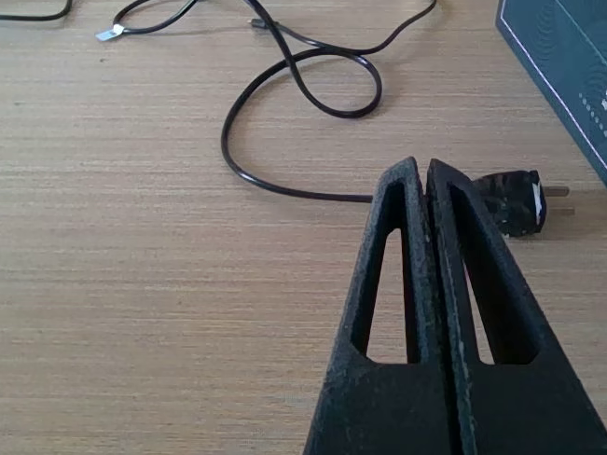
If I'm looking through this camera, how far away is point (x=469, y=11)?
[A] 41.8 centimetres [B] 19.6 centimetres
A
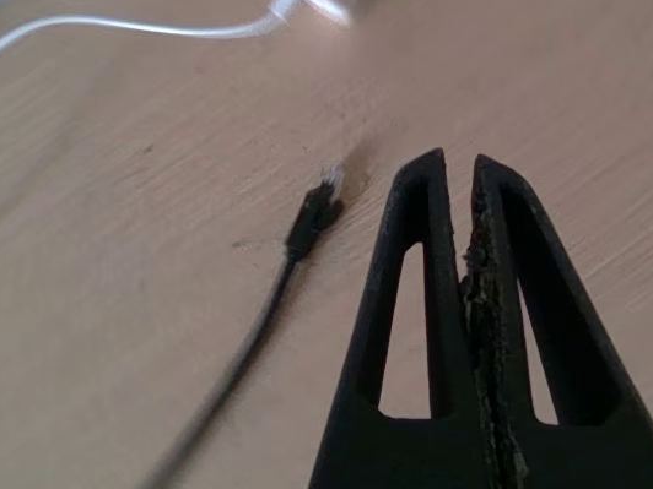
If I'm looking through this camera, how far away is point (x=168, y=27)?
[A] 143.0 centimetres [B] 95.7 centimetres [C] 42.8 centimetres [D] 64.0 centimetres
C
